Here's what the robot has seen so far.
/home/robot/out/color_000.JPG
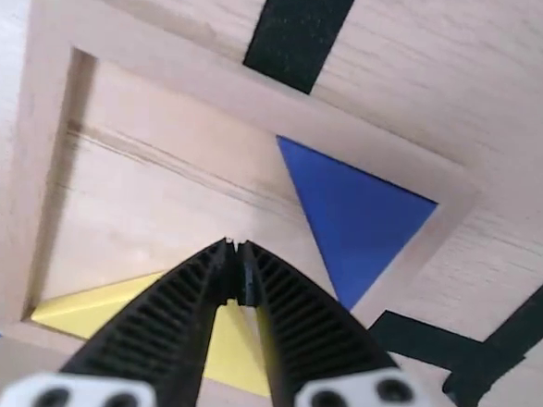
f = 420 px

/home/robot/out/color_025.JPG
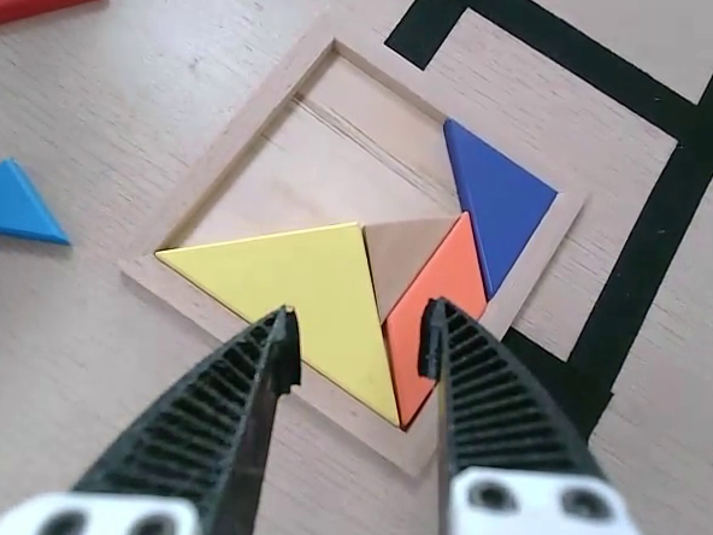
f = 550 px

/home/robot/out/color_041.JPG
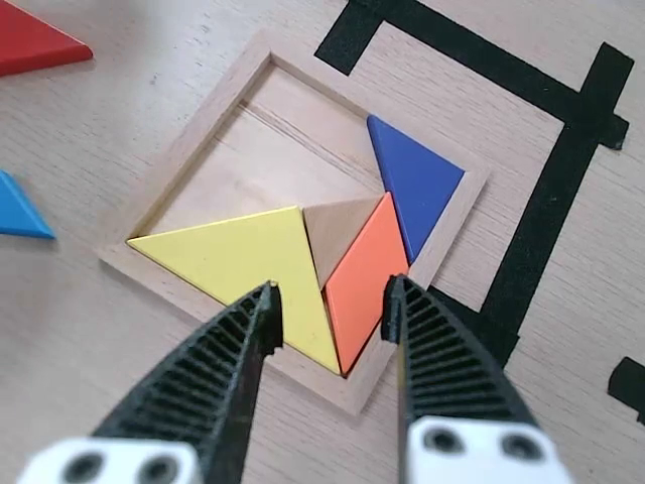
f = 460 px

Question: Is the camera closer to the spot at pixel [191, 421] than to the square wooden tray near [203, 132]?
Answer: Yes.

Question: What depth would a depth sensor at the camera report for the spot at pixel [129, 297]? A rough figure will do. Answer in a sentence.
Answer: From where the picture was taken, the spot at pixel [129, 297] is about 18 centimetres away.

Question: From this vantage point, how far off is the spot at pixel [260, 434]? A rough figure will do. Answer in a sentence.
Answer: From the lens, the spot at pixel [260, 434] is about 18 centimetres away.

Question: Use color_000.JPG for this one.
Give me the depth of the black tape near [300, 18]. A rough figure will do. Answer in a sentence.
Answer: In camera coordinates, the black tape near [300, 18] has a depth of 10 centimetres.

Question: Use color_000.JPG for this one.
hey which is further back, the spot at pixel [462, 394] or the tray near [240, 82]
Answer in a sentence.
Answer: Of the spot at pixel [462, 394] and the tray near [240, 82], the one with the larger depth is the spot at pixel [462, 394].

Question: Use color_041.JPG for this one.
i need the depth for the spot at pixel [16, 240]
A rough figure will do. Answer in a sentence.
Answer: The distance from the camera to the spot at pixel [16, 240] is 18 centimetres.

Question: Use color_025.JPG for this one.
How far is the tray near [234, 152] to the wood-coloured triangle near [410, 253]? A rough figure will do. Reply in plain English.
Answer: Straight-line distance, the tray near [234, 152] to the wood-coloured triangle near [410, 253]: 7 centimetres.

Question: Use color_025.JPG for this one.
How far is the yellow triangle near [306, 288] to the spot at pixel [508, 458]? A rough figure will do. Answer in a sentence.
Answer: The spot at pixel [508, 458] lies at a distance from the yellow triangle near [306, 288] of about 11 centimetres.

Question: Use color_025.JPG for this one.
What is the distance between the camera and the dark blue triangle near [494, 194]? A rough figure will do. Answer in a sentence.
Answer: From where the picture was taken, the dark blue triangle near [494, 194] is about 20 centimetres away.

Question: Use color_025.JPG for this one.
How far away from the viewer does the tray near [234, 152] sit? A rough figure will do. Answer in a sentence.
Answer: The distance between the lens and the tray near [234, 152] is 19 centimetres.

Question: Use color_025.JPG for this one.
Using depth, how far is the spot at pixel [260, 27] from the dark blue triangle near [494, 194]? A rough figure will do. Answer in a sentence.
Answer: The direct distance between the spot at pixel [260, 27] and the dark blue triangle near [494, 194] works out to 11 centimetres.

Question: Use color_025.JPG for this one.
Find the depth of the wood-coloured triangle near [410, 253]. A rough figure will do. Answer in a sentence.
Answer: The depth of the wood-coloured triangle near [410, 253] is 19 centimetres.

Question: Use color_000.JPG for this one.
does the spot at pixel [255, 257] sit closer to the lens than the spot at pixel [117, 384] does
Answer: No.

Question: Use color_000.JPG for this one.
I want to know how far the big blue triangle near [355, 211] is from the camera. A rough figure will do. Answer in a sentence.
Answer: The distance from the camera to the big blue triangle near [355, 211] is 12 centimetres.

